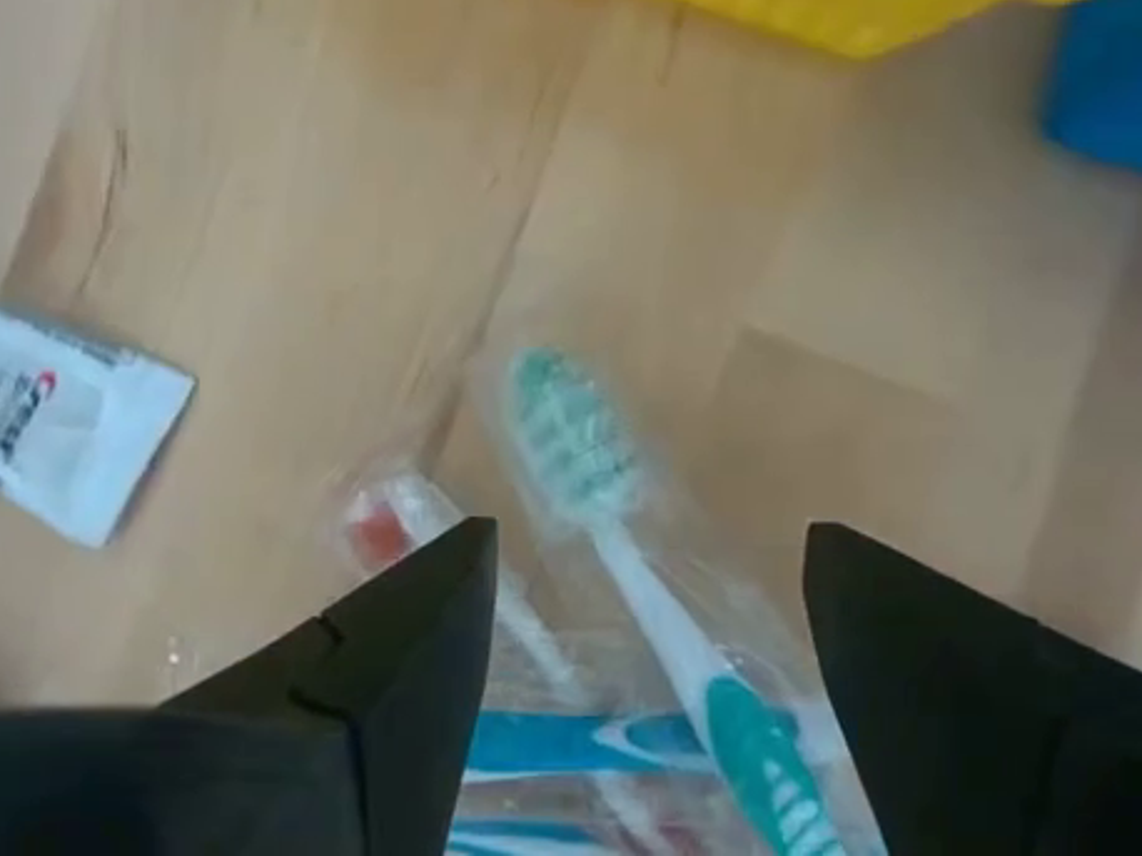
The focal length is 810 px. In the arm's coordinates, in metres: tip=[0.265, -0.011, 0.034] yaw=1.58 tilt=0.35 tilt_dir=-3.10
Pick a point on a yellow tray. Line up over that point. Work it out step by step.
Yellow tray: at (856, 6)
Spot straight below the gripper: (649, 504)
Offset right in the image ≈ 0.031 m
Offset up in the image ≈ 0.082 m
Image right, in the arm's axes = (cos(yaw), sin(yaw)) = (cos(1.58), sin(1.58)) = (-0.009, 1.000)
Image up, in the arm's axes = (-sin(yaw), cos(yaw)) = (-1.000, -0.009)
Move = offset right * image right + offset up * image up = 0.031 * (-0.009, 1.000) + 0.082 * (-1.000, -0.009) = (-0.082, 0.030) m
New position = tip + move = (0.265, -0.011) + (-0.082, 0.030) = (0.183, 0.019) m
Length of the move = sqrt((-0.082)^2 + 0.030^2) = 0.087 m
Lined up already (within 0.02 m)? 0.087 >= 0.02, so no
